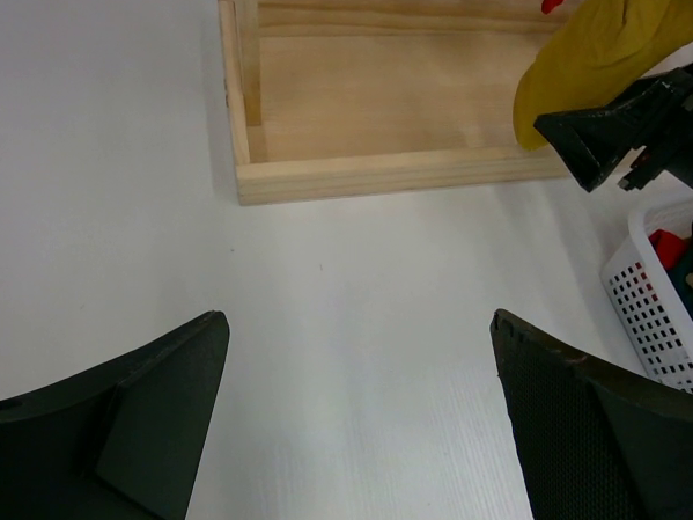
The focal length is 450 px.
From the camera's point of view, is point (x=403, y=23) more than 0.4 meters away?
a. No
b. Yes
b. Yes
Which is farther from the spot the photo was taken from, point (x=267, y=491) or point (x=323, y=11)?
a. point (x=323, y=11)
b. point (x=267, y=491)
a. point (x=323, y=11)
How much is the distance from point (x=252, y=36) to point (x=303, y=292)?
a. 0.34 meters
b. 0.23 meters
b. 0.23 meters
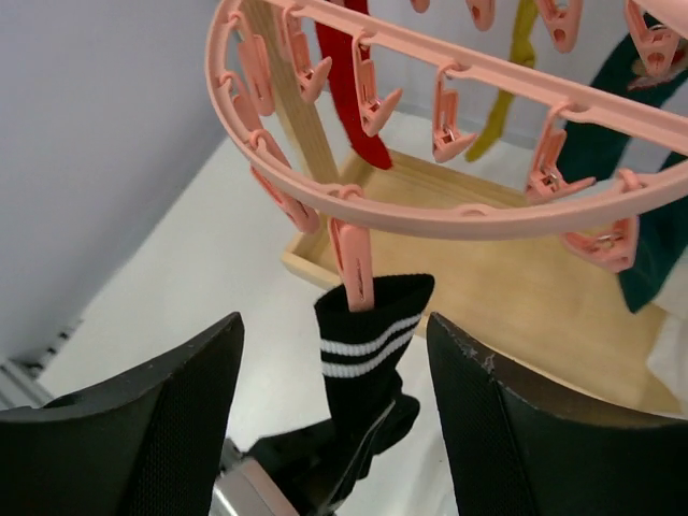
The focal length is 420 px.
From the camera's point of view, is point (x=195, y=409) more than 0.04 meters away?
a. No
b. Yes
b. Yes
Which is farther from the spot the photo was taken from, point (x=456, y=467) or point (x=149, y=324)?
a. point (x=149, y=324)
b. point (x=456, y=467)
a. point (x=149, y=324)
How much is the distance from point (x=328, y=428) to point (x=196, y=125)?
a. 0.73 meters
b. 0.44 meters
a. 0.73 meters
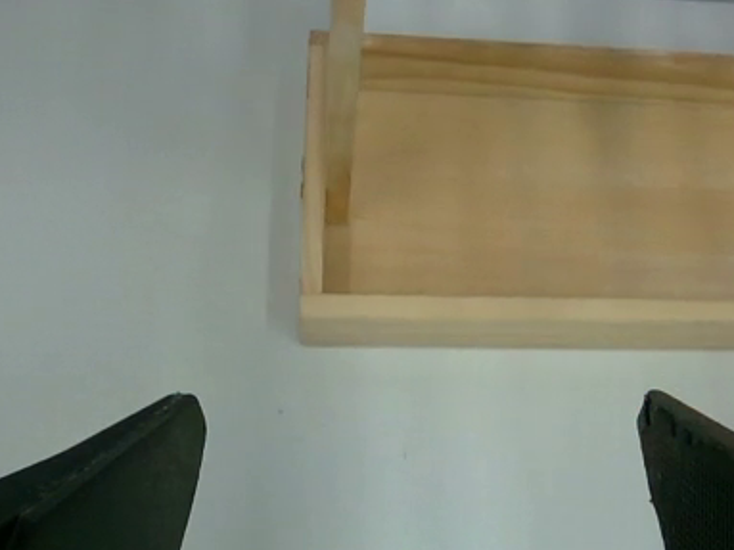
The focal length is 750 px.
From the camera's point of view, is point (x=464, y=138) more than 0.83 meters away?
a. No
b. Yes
a. No
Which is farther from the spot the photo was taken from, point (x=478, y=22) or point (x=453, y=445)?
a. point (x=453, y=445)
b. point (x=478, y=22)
b. point (x=478, y=22)
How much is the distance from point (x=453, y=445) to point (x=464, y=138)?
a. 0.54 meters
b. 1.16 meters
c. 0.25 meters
c. 0.25 meters
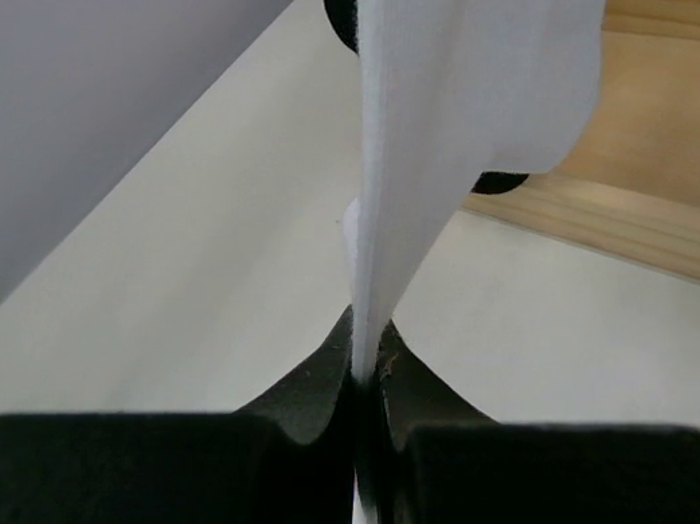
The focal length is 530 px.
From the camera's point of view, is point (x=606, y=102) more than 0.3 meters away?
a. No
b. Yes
b. Yes
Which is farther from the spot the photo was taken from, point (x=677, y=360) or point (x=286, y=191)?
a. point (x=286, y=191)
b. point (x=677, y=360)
a. point (x=286, y=191)
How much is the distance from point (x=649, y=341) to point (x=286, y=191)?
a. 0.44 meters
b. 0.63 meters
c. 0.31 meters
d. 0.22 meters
c. 0.31 meters
